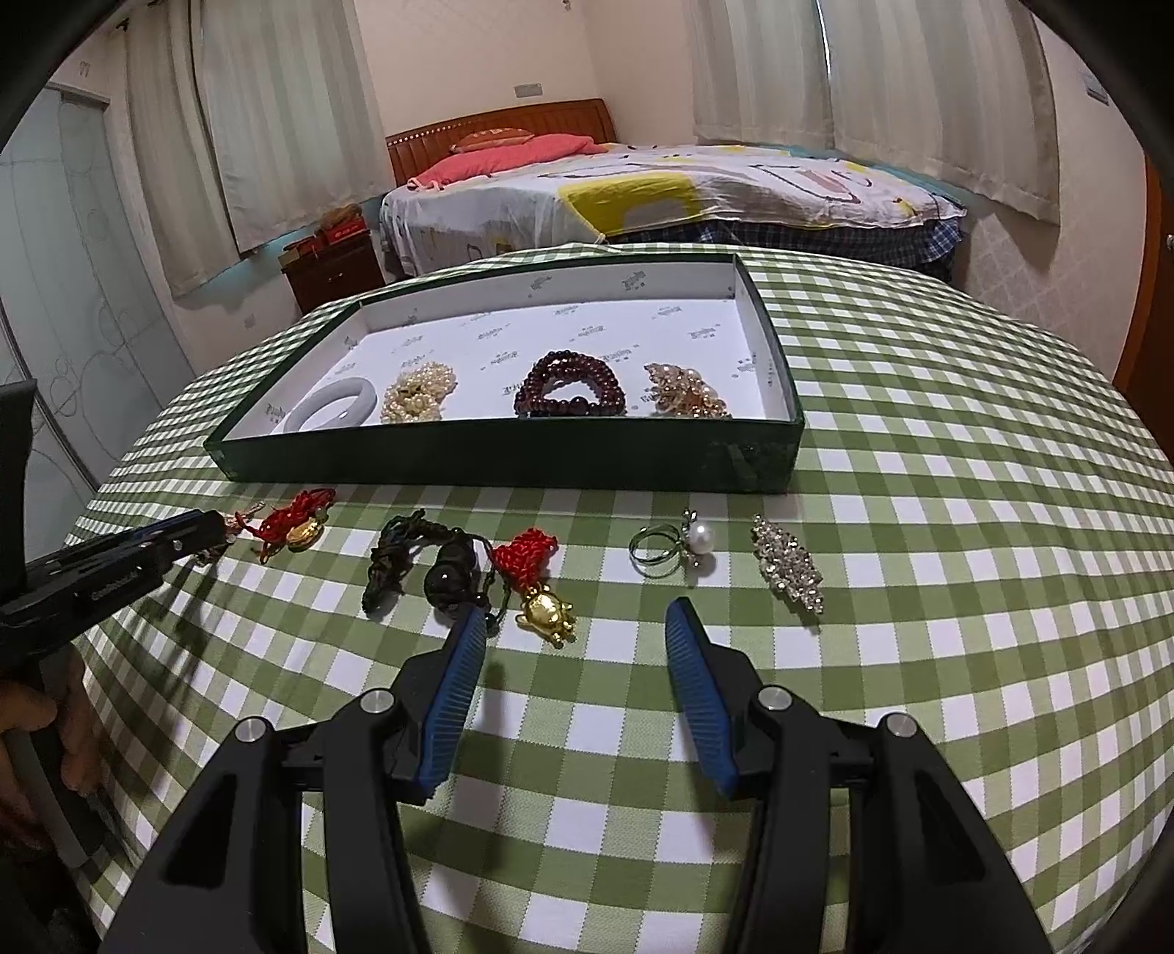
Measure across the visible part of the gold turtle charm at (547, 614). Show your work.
Physical size ≈ 1.9 cm
Edge pixels: (522, 599), (573, 629)
Apparent size = √((573 - 522)² + (629 - 599)²) = 59 px
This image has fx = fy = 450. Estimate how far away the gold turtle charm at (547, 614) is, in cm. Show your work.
Distance from the camera = focal length · physical size / apparent size = 450 · 1.9 / 59 = 14.5 cm
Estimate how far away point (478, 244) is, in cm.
80.4
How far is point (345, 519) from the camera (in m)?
0.20
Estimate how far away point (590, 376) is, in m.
0.23
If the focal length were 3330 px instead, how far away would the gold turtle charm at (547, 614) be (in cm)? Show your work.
Distance from the camera = focal length · physical size / apparent size = 3330 · 1.9 / 59 = 107.2 cm
